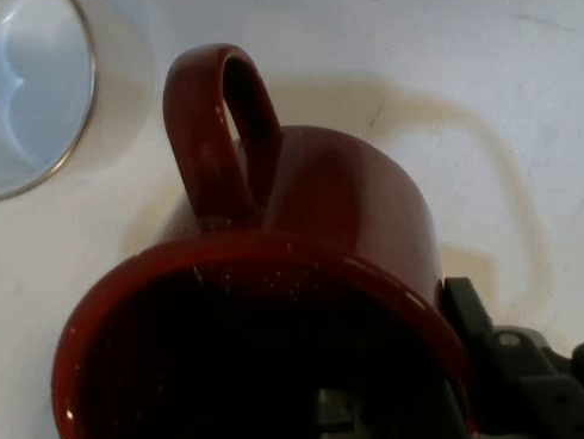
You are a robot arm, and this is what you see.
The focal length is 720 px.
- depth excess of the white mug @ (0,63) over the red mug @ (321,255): 195 millimetres
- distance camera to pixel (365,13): 299 millimetres
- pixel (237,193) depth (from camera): 132 millimetres
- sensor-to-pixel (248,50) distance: 307 millimetres
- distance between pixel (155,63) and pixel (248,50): 41 millimetres
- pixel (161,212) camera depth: 321 millimetres
